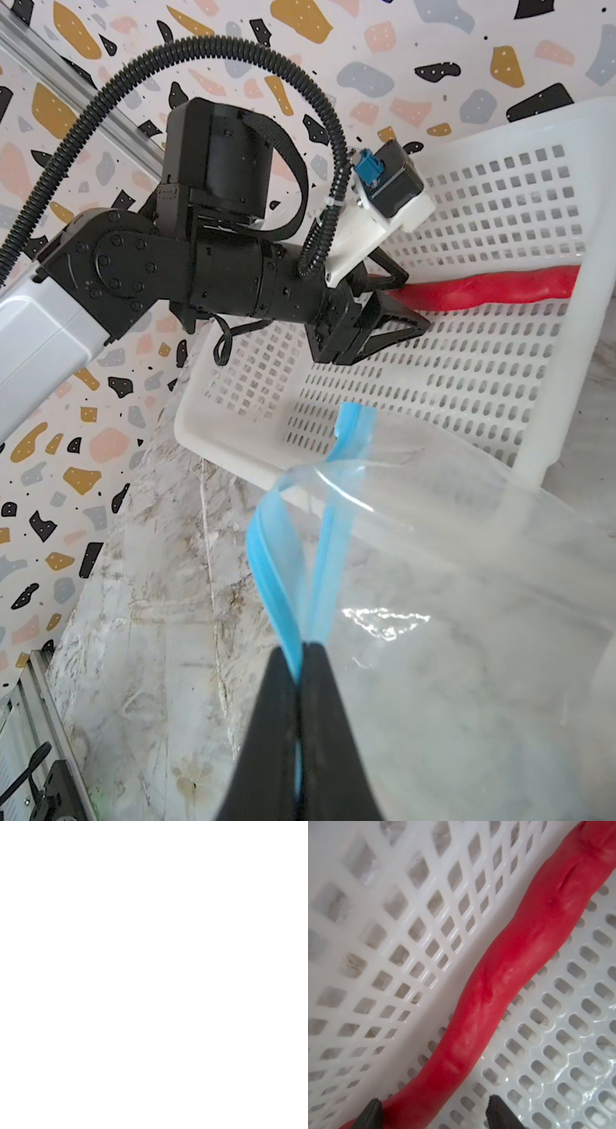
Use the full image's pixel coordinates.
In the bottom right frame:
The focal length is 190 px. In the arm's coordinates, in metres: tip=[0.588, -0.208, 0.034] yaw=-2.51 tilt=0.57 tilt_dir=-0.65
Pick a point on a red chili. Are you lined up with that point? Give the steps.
Red chili: pixel (505, 962)
Going straight down, the gripper lands at: (433, 1111)
Gap right in the image ≈ 0.034 m
Gap up in the image ≈ 0.065 m
Image right, in the arm's axes = (cos(yaw), sin(yaw)) = (cos(-2.51), sin(-2.51)) = (-0.807, -0.590)
Image up, in the arm's axes = (-sin(yaw), cos(yaw)) = (0.590, -0.807)
Move = gap right × image right + gap up × image up = 0.034 × (-0.807, -0.590) + 0.065 × (0.590, -0.807) = (0.011, -0.073) m
Target = tip + move = (0.588, -0.208) + (0.011, -0.073) = (0.599, -0.281) m
Length of the move = √(0.011² + (-0.073)²) = 0.074 m
Lined up (within 0.02 m)? 0.074 ≥ 0.02, so no
